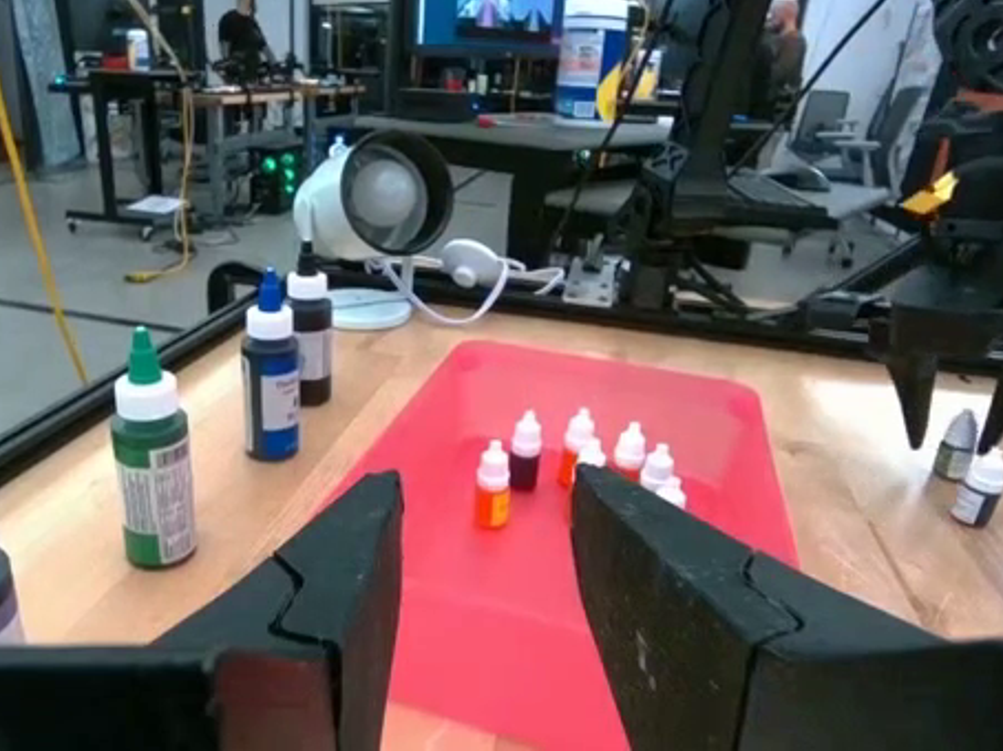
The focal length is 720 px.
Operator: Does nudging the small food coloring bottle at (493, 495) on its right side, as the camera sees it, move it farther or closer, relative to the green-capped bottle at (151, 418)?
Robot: Closer
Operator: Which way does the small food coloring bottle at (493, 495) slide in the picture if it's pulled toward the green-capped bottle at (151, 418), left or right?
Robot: Left
